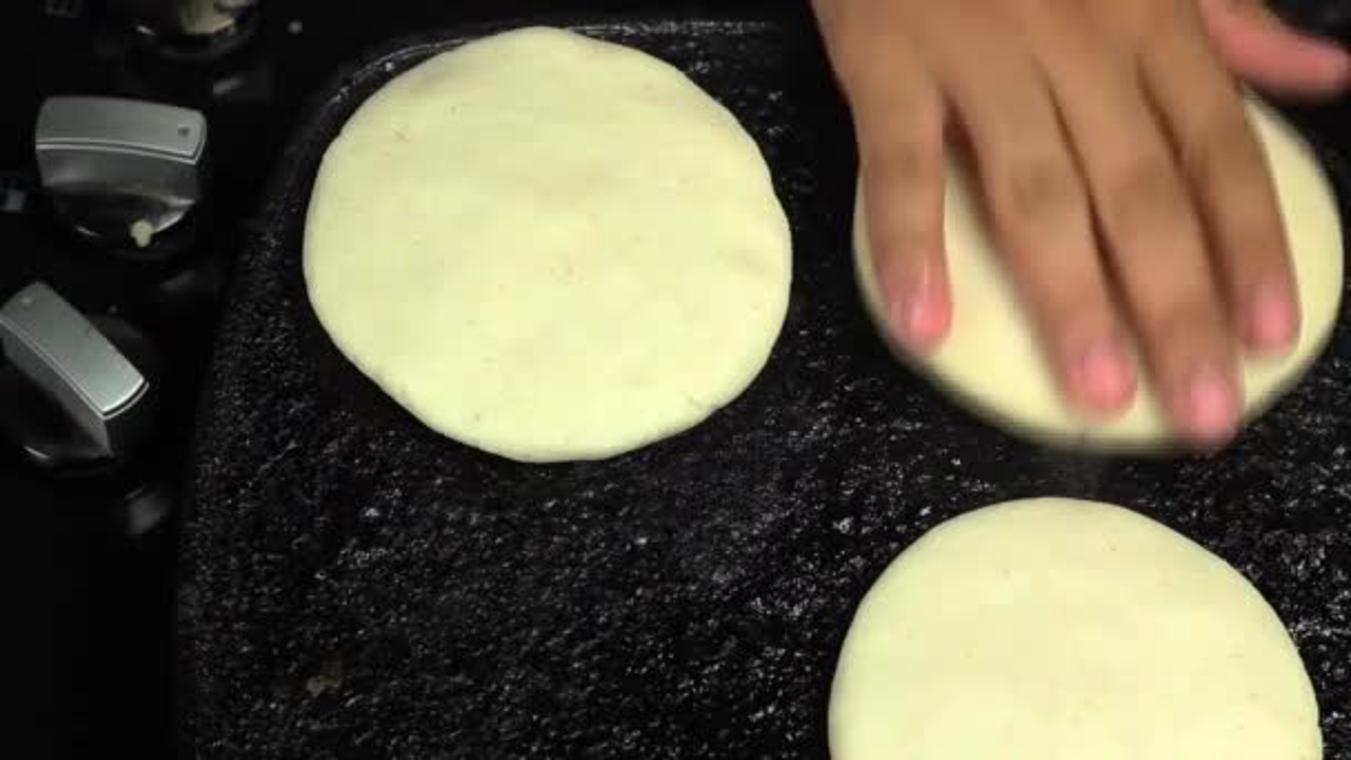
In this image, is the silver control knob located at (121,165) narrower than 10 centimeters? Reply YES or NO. YES
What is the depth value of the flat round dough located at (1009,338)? 53.0 centimeters
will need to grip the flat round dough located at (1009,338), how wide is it 10.5 centimeters
